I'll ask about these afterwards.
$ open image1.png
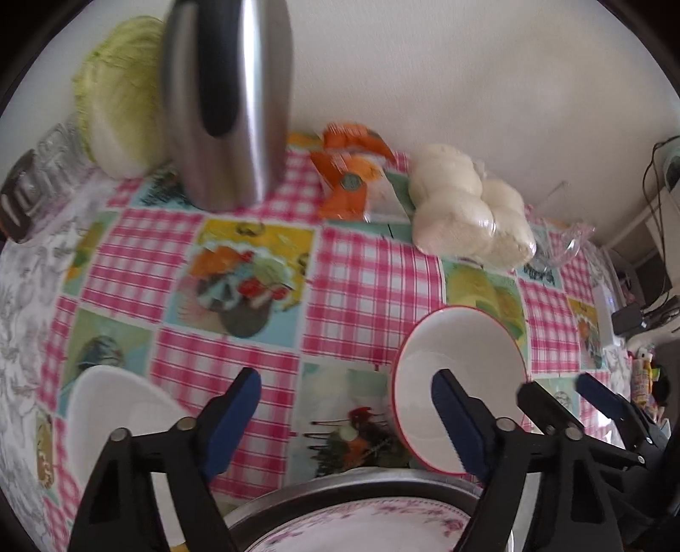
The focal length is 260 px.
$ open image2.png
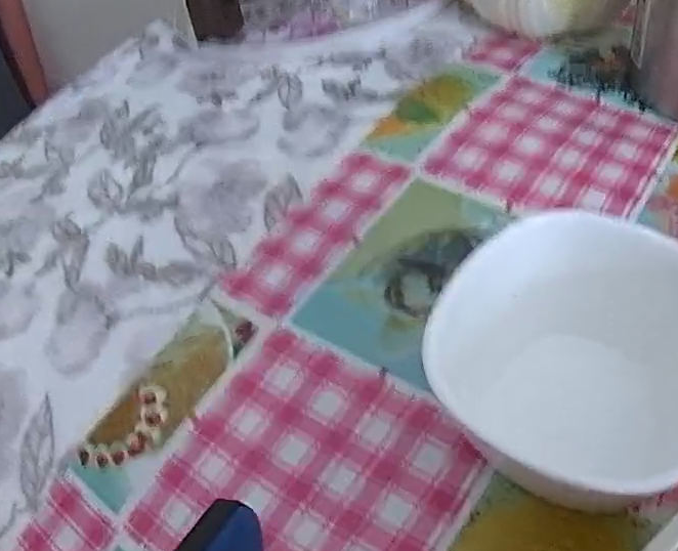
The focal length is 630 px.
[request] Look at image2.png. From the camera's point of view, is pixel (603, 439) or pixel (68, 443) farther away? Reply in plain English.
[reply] Ranking pixel (68, 443) and pixel (603, 439) by depth, the farther comes out as pixel (68, 443).
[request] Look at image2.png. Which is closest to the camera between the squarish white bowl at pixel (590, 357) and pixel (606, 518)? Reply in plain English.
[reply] In the comparison between the squarish white bowl at pixel (590, 357) and pixel (606, 518), the closer to the camera is pixel (606, 518).
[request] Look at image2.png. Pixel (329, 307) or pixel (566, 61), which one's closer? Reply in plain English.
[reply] Weighing pixel (566, 61) against pixel (329, 307) for camera distance, the nearer is pixel (329, 307).
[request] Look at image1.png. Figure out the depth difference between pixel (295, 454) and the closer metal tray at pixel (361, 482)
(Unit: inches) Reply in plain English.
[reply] Behind the metal tray at pixel (361, 482), at a greater camera distance, sits pixel (295, 454), by 1.8 in.
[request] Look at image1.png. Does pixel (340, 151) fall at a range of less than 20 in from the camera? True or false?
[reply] True
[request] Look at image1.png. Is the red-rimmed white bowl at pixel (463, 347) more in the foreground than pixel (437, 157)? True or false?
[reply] True
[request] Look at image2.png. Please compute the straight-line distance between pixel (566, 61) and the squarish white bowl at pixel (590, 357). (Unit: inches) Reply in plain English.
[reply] From pixel (566, 61) to the squarish white bowl at pixel (590, 357) it is 10.3 in.
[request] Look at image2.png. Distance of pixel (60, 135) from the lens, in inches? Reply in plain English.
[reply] The photo places pixel (60, 135) at a depth of 19.1 in.
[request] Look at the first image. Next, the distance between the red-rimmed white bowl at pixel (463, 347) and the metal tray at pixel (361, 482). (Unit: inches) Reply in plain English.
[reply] Straight-line distance, the red-rimmed white bowl at pixel (463, 347) to the metal tray at pixel (361, 482): 5.0 in.
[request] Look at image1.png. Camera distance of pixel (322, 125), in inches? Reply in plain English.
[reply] The camera sees pixel (322, 125) at a depth of 13.0 in.
